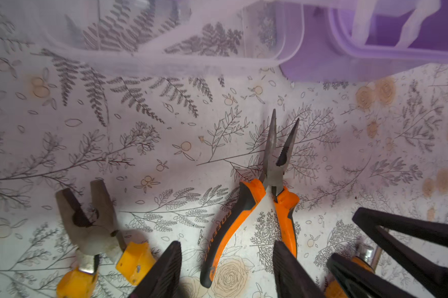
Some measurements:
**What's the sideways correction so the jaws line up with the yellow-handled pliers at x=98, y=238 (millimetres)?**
90 mm left

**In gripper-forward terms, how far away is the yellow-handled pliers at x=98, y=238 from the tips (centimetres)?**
roughly 2.3 cm

